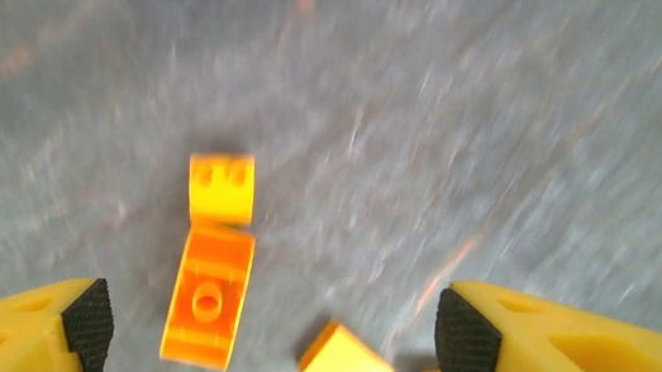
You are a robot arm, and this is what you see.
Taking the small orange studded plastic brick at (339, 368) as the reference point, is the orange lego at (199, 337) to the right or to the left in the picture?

left

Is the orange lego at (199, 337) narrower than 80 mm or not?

Yes

